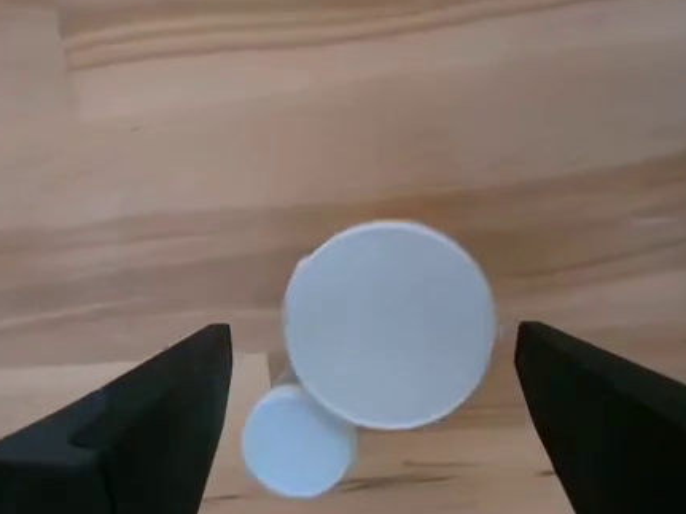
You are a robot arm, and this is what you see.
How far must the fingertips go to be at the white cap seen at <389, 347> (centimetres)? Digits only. 0.5
